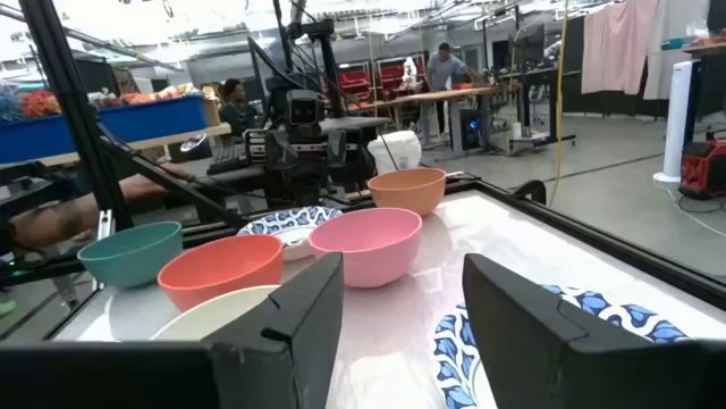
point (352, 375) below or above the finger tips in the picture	below
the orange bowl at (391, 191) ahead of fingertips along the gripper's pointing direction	43.2 cm
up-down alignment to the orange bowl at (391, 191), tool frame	11.9 cm down
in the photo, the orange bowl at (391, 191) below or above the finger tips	above
